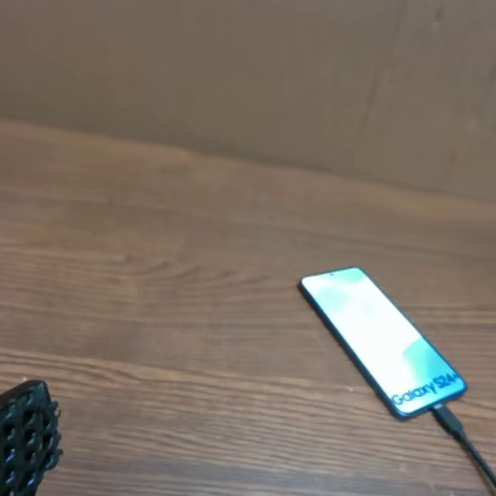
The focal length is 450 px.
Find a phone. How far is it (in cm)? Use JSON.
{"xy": [415, 380], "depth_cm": 35.4}
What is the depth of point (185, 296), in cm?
38.9
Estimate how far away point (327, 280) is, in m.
0.432
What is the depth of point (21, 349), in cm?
31.6
